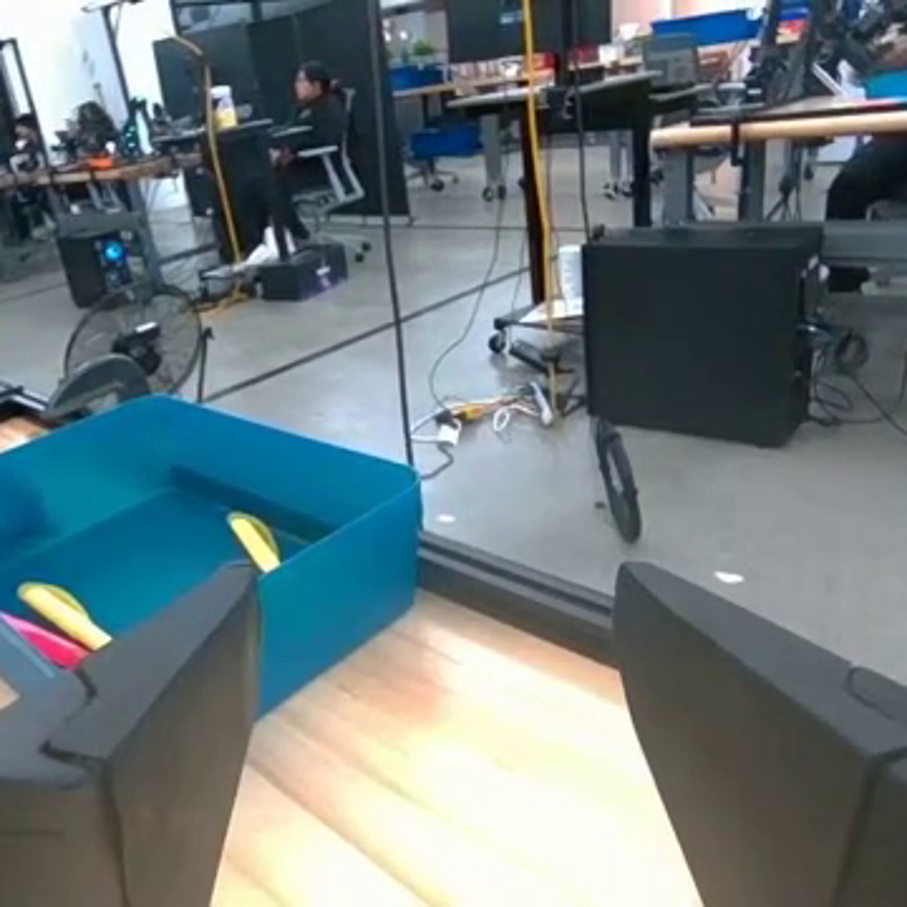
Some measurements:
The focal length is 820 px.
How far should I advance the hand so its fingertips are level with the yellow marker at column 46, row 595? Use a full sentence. The along-axis distance from the fingertips to the yellow marker at column 46, row 595 works out to 0.281m.
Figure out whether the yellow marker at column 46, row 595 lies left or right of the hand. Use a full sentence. From the hand's current position, the yellow marker at column 46, row 595 is to the left.
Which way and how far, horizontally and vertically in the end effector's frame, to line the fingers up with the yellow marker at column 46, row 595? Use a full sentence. The alignment correction needed for the yellow marker at column 46, row 595 in the gripper's own frame is 0.179m left and 0.162m down.
